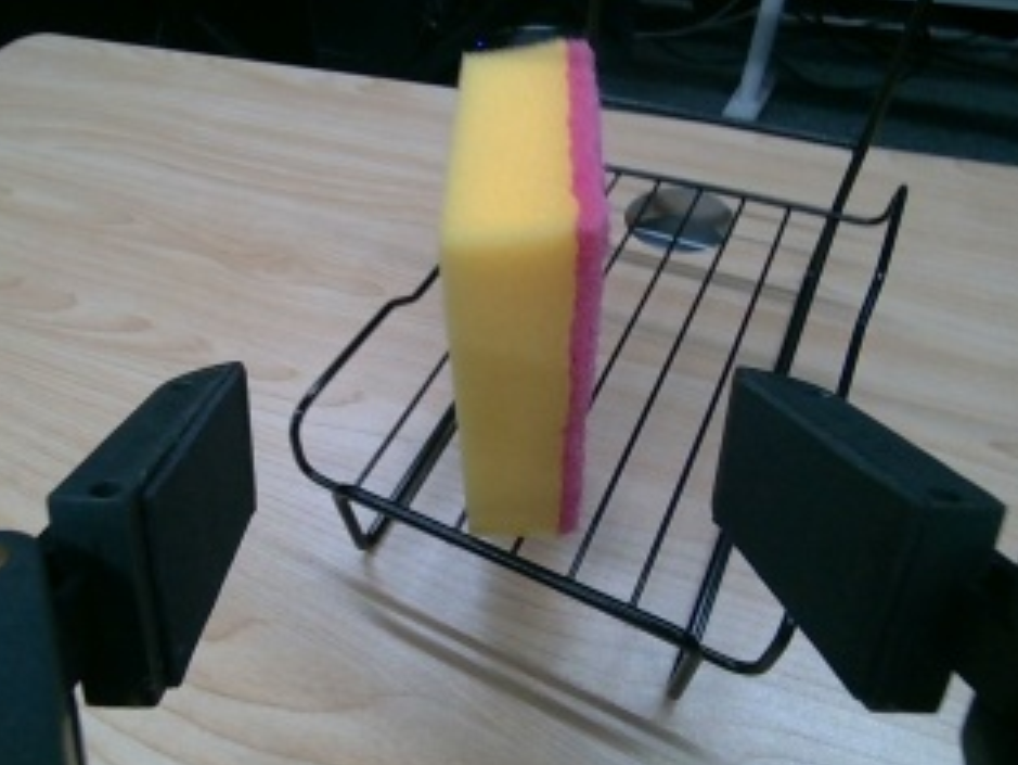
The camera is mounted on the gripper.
Let's figure out how wide the sponge @ <522, 232> is.
a) 10 mm b) 17 mm c) 29 mm
=> c
